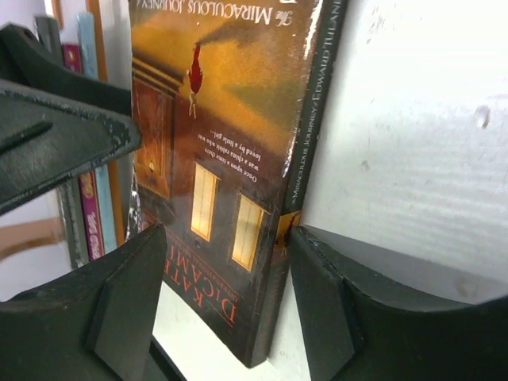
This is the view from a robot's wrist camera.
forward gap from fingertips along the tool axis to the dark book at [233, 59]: 5 cm
